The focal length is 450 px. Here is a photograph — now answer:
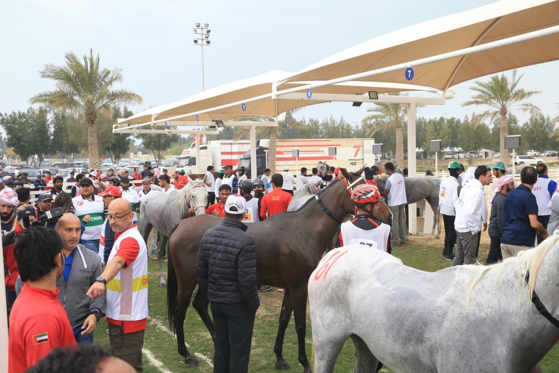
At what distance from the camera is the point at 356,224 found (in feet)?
13.7

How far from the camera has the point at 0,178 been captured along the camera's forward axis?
22.7 meters

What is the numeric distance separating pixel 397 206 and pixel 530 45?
4.72 metres

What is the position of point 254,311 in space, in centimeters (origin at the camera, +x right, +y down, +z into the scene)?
(-23, 114, 406)

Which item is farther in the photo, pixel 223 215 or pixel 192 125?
pixel 192 125

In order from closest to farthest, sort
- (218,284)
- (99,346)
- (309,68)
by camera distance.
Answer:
(99,346)
(218,284)
(309,68)

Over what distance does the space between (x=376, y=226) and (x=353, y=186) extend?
1184 mm

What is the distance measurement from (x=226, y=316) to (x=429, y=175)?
40.8ft

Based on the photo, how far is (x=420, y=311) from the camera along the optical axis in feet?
8.63

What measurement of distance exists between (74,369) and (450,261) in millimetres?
9881

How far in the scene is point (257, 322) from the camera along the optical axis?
6.61 metres

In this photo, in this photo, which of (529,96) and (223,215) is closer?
(223,215)

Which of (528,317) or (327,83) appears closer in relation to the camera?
(528,317)

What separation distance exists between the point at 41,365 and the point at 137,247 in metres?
2.59

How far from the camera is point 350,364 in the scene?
5.03 meters

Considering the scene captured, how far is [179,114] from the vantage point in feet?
55.4

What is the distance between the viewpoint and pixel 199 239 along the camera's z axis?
5.50 m

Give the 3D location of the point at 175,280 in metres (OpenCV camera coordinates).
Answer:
(-1.33, 1.20, 5.72)

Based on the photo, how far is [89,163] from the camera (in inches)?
1186

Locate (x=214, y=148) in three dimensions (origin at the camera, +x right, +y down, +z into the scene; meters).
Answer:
(-5.30, -3.07, 36.25)

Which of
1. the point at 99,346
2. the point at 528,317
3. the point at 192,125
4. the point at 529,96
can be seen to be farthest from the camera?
the point at 529,96

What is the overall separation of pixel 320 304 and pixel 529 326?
4.75ft

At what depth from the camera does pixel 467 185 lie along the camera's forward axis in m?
7.76
